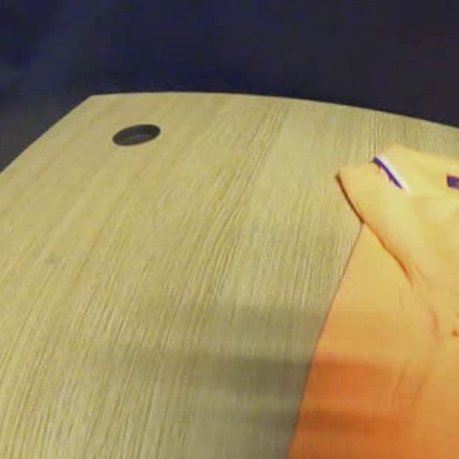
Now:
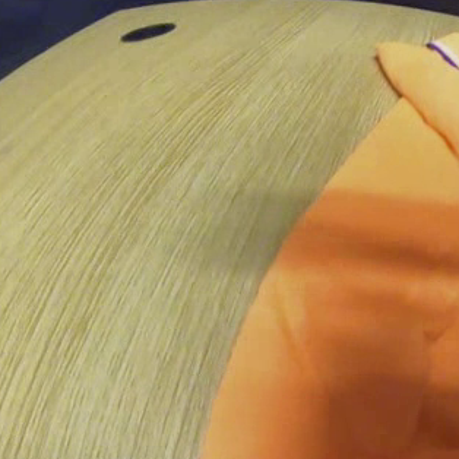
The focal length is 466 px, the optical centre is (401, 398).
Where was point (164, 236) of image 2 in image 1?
[227, 345]
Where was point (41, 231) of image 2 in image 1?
[120, 337]
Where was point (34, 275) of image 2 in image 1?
[127, 372]
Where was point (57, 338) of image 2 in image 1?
[166, 419]
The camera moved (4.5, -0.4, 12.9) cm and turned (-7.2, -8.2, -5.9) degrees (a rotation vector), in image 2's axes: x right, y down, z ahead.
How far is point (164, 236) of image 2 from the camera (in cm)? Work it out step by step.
In image 1: (227, 345)
Lens distortion: too large to triangulate
Depth ≈ 19.8 cm
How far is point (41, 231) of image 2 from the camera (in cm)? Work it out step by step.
In image 1: (120, 337)
Lens distortion: too large to triangulate
Depth ≈ 18.8 cm
